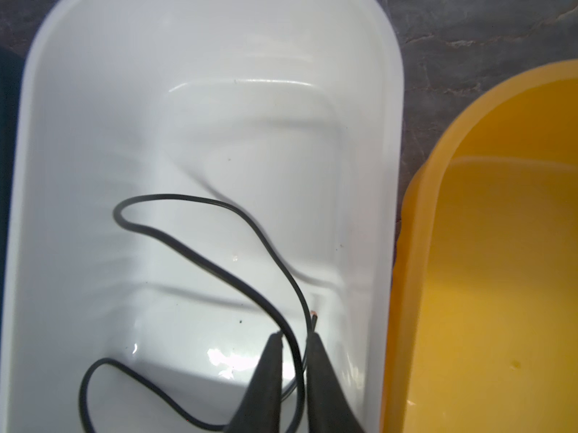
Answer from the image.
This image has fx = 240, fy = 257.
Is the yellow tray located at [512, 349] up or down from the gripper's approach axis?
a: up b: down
b: down
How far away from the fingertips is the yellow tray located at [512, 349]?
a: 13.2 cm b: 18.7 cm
a: 13.2 cm
